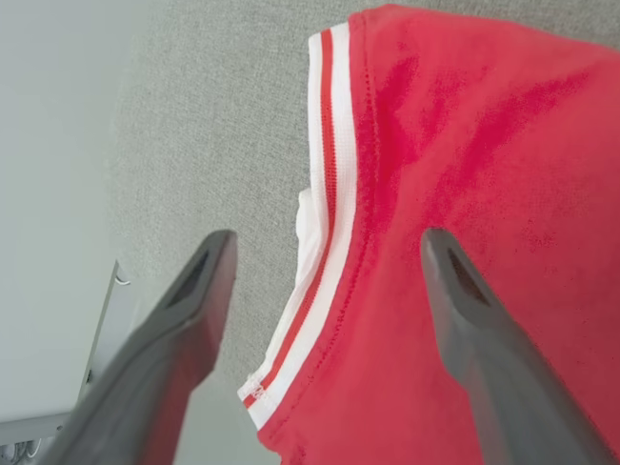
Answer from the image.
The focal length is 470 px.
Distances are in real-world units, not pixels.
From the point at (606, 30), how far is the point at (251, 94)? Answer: It comes to 16.7 cm.
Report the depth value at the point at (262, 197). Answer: 23.1 cm or so.
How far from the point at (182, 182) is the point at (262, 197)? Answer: I get 9.2 cm.
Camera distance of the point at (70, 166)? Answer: About 83.2 cm from the camera.
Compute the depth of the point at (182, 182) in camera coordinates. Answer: The camera is 30.1 cm from the point at (182, 182).
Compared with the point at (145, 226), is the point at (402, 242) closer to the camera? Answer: Yes
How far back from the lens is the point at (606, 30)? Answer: Somewhere near 11.4 cm.
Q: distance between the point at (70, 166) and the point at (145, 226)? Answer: Around 57.6 cm, point to point.
